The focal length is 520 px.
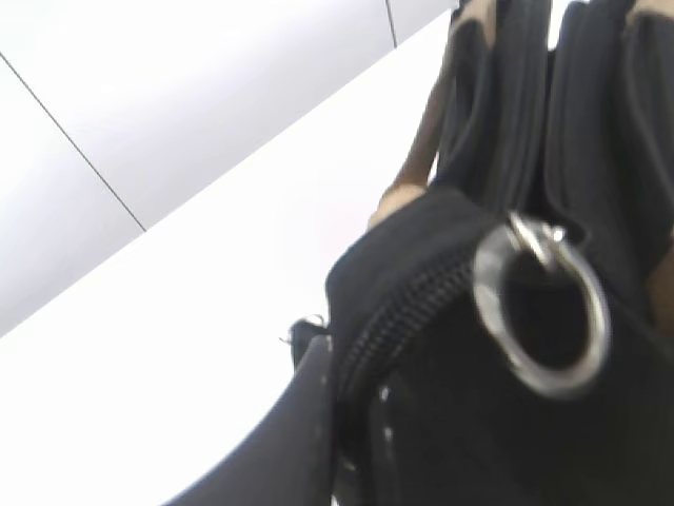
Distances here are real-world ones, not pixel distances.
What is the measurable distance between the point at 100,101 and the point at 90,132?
0.097ft

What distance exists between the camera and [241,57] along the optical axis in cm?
49.5

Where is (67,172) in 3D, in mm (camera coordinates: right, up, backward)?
(-224, 54, -429)

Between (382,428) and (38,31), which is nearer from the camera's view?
(382,428)

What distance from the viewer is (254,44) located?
1.627 feet

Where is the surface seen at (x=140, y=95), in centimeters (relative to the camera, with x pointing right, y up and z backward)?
(-17.9, 12.8, -46.5)

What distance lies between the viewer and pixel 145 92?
18.38 inches

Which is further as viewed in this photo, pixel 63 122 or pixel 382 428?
pixel 63 122

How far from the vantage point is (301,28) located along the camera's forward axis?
1.691 feet

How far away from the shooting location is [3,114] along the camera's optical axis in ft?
1.321

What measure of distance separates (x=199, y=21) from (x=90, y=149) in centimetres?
14.9

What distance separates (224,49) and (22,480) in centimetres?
37.5

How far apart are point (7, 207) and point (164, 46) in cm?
18.9

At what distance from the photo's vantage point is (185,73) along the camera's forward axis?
477 mm

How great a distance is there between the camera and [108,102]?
1.493 feet

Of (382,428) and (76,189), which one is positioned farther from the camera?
(76,189)

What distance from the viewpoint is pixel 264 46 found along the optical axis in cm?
50.3
